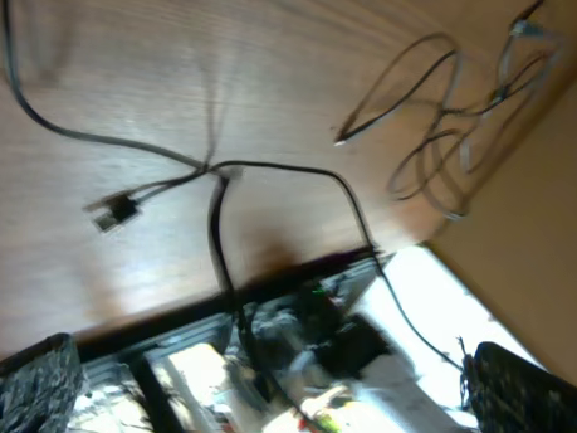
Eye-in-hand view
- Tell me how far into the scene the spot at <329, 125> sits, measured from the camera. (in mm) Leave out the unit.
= 367
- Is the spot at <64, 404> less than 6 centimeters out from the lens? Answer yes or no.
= no
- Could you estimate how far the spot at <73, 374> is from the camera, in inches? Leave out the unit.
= 3.6
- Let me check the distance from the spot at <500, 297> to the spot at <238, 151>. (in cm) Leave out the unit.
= 84.5
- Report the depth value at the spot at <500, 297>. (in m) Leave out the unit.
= 0.935
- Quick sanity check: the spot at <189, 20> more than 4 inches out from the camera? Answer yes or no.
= yes
